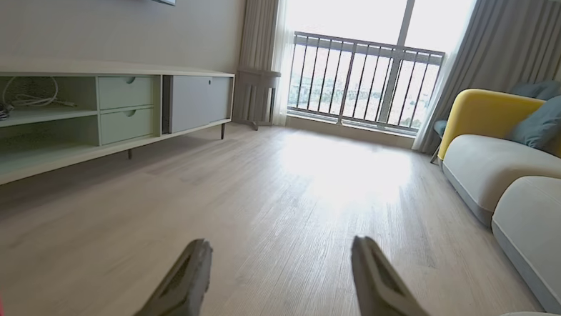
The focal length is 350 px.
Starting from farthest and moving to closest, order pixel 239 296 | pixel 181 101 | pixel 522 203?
pixel 181 101, pixel 522 203, pixel 239 296

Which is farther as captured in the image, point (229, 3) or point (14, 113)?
point (229, 3)

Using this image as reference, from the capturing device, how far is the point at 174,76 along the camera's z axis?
1.99 meters

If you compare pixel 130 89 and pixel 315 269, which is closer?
pixel 315 269

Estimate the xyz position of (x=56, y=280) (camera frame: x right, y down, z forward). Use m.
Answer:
(-0.617, 0.337, 0.933)

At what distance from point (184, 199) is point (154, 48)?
1.32m

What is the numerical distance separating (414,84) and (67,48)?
3.35 metres

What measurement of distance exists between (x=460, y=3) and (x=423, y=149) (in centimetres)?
151.7

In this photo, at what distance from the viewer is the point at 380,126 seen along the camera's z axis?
4.01m

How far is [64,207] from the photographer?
137.1cm

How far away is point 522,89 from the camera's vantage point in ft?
10.63

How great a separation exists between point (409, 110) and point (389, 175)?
1780 mm

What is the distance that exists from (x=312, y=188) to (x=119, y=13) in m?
1.50

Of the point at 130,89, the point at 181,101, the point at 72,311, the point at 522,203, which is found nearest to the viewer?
the point at 72,311

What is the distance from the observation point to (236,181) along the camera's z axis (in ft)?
6.37

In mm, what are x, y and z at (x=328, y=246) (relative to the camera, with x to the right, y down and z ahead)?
(185, 341, 1339)

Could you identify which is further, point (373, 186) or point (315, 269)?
point (373, 186)

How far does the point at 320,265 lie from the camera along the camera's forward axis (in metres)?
1.19

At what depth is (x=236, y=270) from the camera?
1097mm

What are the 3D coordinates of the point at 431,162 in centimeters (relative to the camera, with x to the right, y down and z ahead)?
(132.6, 4.6, 312.5)

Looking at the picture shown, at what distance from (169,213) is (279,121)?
2599 millimetres

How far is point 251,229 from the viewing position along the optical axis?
4.606 ft

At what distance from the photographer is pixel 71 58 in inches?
71.18
